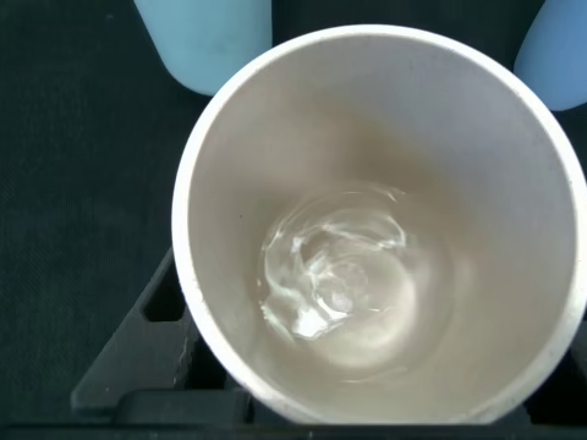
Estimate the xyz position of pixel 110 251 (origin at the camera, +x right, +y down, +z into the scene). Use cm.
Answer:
(-9.9, 1.7, 22.2)

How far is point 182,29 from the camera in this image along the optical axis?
0.639 feet

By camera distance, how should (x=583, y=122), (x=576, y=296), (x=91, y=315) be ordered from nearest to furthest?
(x=576, y=296) < (x=91, y=315) < (x=583, y=122)

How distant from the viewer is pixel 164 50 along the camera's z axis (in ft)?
0.722

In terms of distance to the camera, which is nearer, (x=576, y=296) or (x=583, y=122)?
(x=576, y=296)

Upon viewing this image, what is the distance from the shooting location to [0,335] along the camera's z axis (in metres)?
0.208

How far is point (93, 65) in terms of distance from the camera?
0.850 feet

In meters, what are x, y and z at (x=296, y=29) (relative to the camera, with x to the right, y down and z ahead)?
(0.003, -0.127, 0.263)

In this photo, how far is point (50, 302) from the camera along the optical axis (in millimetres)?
213

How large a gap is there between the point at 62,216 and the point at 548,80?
0.948 feet

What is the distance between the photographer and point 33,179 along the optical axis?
235 millimetres

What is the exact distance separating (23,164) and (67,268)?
0.070 metres

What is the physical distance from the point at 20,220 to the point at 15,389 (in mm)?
87

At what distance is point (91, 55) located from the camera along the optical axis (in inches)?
10.29

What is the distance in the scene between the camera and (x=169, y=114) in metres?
0.249

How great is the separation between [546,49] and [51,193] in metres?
0.291

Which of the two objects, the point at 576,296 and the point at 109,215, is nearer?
the point at 576,296

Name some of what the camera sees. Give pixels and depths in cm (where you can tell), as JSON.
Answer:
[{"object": "little rippling water", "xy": [329, 275]}, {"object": "teal cup", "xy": [202, 44], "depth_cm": 20.4}, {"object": "cream cup", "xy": [475, 183]}]
